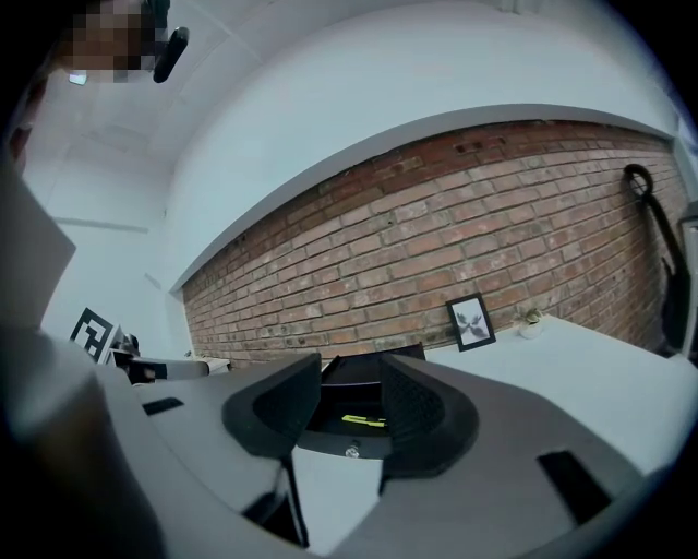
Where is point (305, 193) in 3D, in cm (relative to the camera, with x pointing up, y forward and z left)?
(35.9, 65.4, 19.0)

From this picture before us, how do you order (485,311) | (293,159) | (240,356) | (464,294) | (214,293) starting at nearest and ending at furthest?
(485,311), (464,294), (293,159), (240,356), (214,293)

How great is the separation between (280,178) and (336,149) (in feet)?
0.76

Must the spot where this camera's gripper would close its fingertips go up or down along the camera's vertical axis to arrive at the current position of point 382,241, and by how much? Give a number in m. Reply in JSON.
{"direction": "up", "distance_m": 0.171}

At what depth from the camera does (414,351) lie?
1.199ft

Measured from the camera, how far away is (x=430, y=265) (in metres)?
0.48

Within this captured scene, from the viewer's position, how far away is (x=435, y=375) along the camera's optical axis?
0.195 ft

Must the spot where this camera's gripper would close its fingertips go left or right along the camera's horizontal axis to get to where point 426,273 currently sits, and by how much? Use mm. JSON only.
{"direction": "right", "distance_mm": 248}

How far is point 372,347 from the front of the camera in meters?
0.55

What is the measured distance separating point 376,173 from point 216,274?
1135mm

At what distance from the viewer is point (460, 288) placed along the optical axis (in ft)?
1.47

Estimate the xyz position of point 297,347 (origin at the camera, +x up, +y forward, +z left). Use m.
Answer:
(-0.312, 0.670, 0.231)

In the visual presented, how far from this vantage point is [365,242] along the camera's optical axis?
0.56 meters

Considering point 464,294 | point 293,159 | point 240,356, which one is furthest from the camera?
point 240,356

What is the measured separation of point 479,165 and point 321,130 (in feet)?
1.86

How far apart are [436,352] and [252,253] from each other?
916 mm

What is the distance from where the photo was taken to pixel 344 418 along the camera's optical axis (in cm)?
26.7

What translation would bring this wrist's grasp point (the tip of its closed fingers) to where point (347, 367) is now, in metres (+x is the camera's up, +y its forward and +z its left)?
(-0.173, 0.272, -0.001)

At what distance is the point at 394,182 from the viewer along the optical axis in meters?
0.52

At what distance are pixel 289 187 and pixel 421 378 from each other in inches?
26.20

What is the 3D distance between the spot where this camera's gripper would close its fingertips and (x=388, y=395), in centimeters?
4.2

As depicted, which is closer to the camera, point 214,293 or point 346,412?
point 346,412

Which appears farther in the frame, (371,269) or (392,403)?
(371,269)

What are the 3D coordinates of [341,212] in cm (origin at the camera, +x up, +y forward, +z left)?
(24.2, 59.2, 3.0)

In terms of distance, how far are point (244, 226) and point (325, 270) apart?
0.48 metres

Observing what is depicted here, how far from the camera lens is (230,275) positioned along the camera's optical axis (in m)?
0.86

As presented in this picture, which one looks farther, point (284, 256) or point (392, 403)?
point (284, 256)
